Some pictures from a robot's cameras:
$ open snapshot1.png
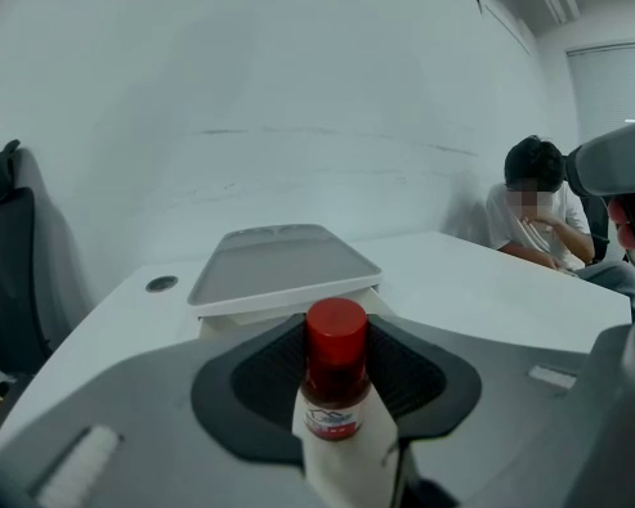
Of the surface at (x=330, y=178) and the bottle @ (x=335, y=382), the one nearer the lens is the bottle @ (x=335, y=382).
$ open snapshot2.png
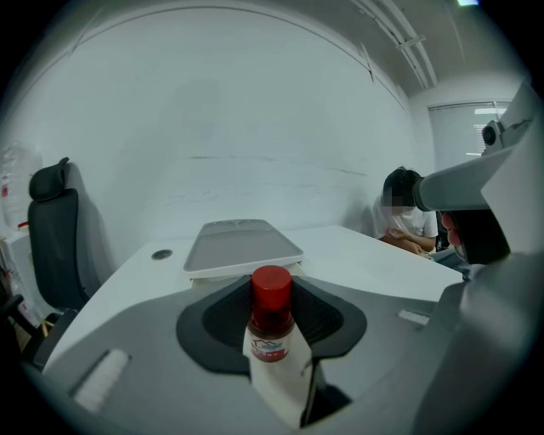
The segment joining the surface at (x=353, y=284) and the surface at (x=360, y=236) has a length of 33.3 cm.
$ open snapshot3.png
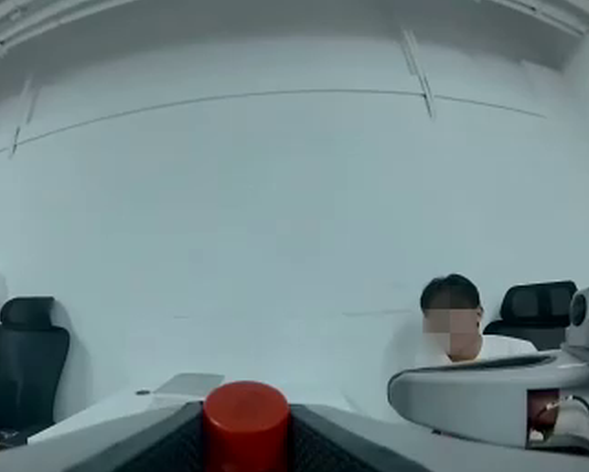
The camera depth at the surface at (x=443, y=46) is 150.0 cm.
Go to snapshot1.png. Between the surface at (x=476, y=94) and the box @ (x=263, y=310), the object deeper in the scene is the surface at (x=476, y=94).
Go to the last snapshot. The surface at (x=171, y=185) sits 118.8 cm from the camera.
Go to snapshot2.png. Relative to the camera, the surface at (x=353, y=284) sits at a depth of 23.5 cm.
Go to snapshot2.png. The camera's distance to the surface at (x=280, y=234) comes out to 30.4 cm.
